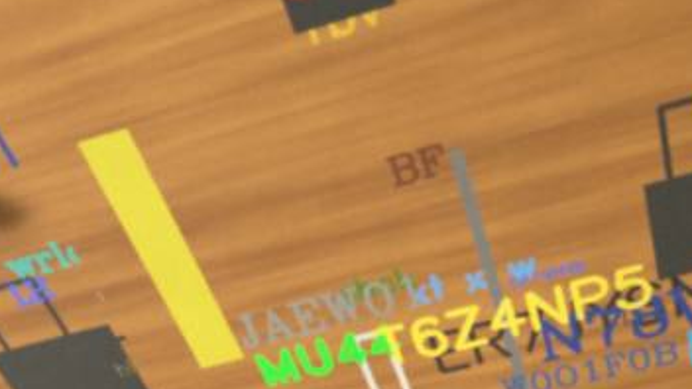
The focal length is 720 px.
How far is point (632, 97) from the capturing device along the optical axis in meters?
0.199

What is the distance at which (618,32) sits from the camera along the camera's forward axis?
192 mm

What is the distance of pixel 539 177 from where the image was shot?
212mm

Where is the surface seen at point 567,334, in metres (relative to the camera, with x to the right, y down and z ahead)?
(0.075, 0.047, 0.234)

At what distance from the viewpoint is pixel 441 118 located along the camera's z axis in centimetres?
20.7

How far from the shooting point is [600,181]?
210mm

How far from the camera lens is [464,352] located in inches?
9.46

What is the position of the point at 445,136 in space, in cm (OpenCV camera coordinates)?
(2.9, -1.7, 21.0)

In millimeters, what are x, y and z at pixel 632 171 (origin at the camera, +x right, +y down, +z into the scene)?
(86, -7, 208)

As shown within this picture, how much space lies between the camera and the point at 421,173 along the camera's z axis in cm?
21.5

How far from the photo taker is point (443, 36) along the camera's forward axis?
19.8 centimetres

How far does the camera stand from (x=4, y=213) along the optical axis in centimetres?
23.4
